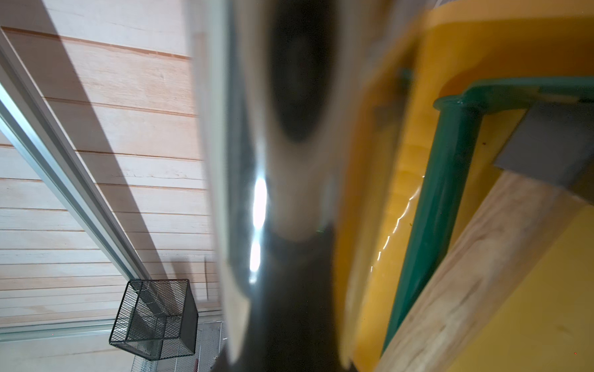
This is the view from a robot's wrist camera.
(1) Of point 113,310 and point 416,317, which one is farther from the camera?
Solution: It's point 113,310.
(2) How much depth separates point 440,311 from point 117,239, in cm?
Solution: My estimate is 26.3 centimeters.
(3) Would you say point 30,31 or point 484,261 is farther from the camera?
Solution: Point 30,31 is more distant.
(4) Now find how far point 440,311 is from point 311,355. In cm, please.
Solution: About 8.3 centimeters.
